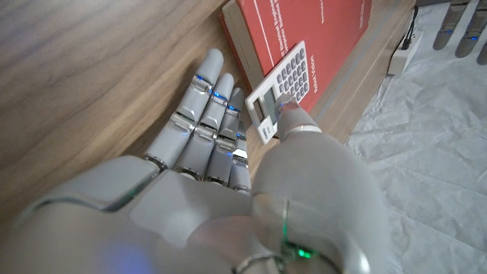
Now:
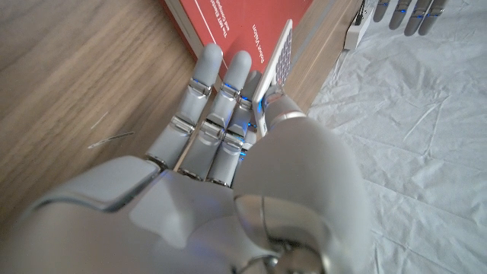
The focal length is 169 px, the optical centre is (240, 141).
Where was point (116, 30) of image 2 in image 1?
[186, 65]
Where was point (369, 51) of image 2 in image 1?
[420, 76]
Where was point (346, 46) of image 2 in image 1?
[390, 71]
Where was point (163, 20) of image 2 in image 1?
[226, 54]
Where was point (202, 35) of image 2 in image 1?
[265, 68]
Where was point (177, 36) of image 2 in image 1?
[236, 69]
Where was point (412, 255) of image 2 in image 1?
out of view
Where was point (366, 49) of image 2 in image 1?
[416, 74]
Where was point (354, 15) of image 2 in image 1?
[401, 39]
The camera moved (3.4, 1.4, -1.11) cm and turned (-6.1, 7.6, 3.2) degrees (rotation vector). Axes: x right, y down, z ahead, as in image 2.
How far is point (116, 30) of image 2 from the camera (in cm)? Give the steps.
In image 1: (186, 65)
Lens distortion: small, but non-square pixels can throw off triangulation
Depth ≈ 13.7 cm
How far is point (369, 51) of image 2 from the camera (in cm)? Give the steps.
In image 1: (420, 76)
Lens distortion: small, but non-square pixels can throw off triangulation
Depth ≈ 64.7 cm
